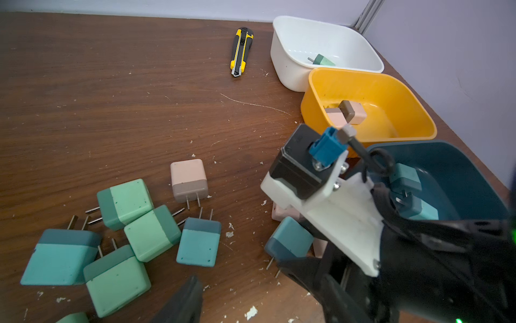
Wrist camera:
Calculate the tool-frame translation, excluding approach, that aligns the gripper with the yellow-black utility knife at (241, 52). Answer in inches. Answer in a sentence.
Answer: The sideways and vertical offset from the gripper's axis to the yellow-black utility knife at (241, 52) is 1.4 in to the left and 5.3 in up.
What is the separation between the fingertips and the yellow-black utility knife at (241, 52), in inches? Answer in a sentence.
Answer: The gap from the gripper tips to the yellow-black utility knife at (241, 52) is around 16.6 in.
